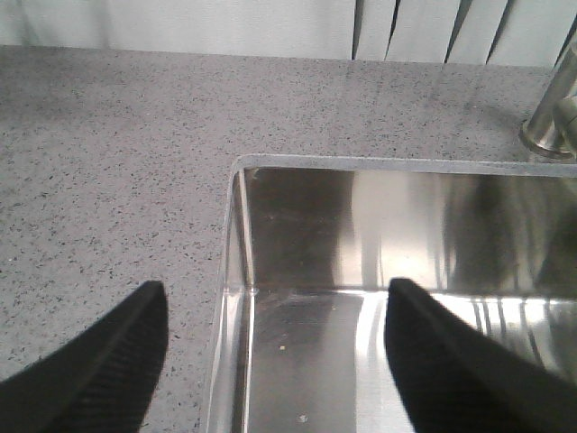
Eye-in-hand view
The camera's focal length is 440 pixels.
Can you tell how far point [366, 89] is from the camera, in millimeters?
489 mm.
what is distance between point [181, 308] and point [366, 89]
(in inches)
About 12.5 in, straight-line.
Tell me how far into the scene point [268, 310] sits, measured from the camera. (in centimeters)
Looks like 53.4 cm.
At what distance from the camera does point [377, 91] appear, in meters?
I'd say 0.488 m.
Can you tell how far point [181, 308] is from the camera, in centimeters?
Point [181, 308] sits about 29.4 cm away.
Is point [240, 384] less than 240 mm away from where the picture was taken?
no
